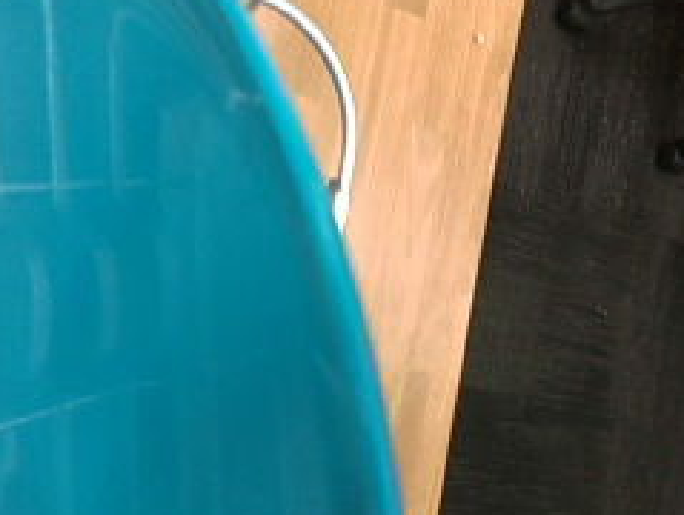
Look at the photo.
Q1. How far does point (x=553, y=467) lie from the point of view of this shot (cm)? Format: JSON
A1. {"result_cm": 153}

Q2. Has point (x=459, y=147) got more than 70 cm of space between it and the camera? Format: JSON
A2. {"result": false}

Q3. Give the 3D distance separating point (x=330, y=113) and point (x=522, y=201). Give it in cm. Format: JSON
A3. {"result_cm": 107}

